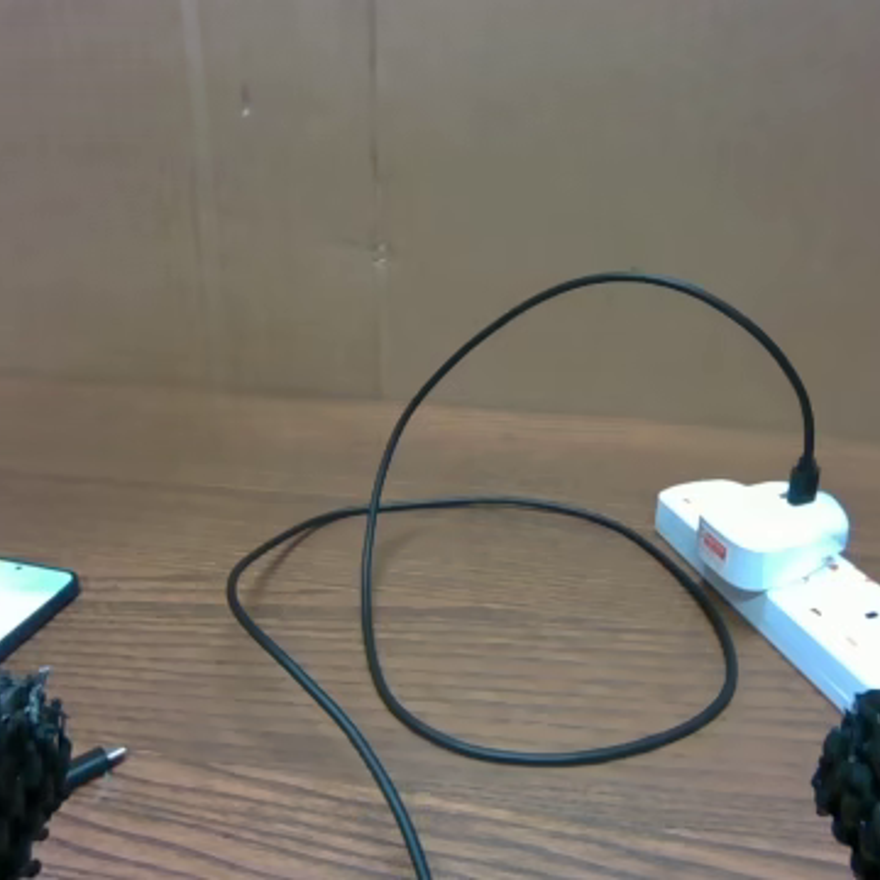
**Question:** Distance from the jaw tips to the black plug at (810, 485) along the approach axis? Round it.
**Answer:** 0.27 meters.

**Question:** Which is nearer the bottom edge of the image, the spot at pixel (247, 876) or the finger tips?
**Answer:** The spot at pixel (247, 876).

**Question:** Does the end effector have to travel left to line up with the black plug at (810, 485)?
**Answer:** Nope.

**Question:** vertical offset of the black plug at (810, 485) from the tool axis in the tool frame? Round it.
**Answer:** 0.11 meters down.

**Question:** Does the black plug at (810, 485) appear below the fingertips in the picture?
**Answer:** Nope.

